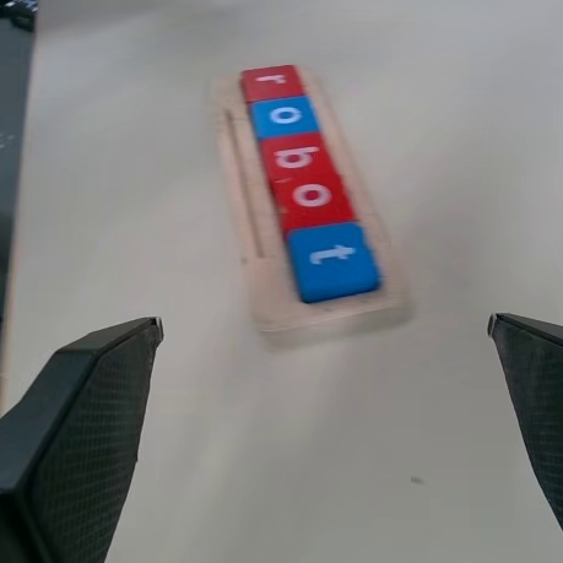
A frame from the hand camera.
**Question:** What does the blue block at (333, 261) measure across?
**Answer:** 3 centimeters

